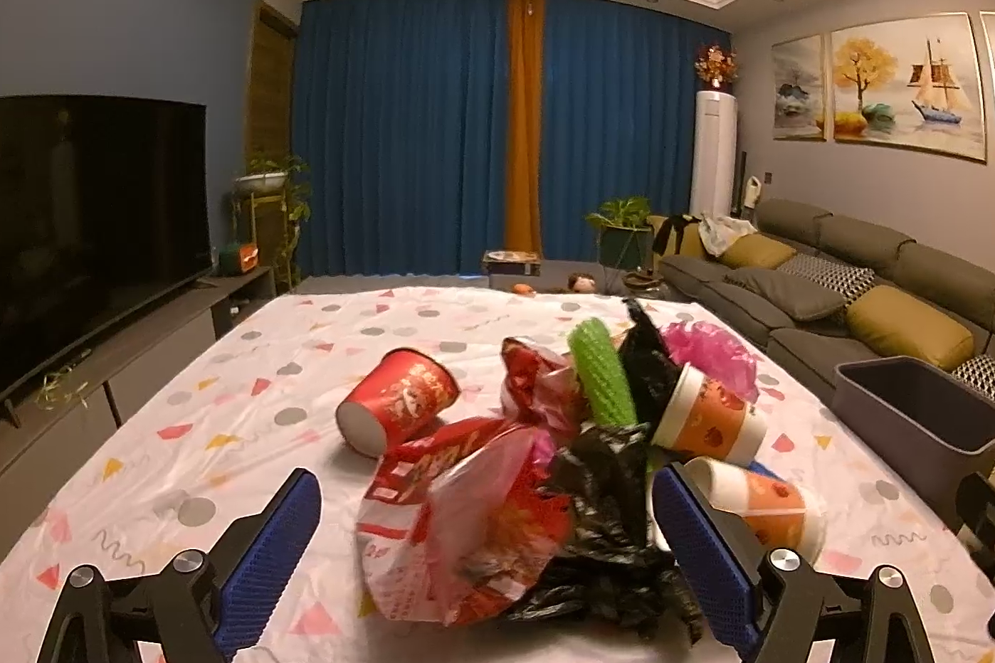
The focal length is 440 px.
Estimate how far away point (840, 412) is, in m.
0.37
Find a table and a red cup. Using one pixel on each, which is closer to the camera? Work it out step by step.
Table: pixel (158, 471), depth ≈ 27.0 cm
Red cup: pixel (396, 411), depth ≈ 31.0 cm
Compare the depths: 27.0 < 31.0
Answer: table
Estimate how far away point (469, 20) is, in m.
2.60
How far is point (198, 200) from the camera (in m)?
1.56
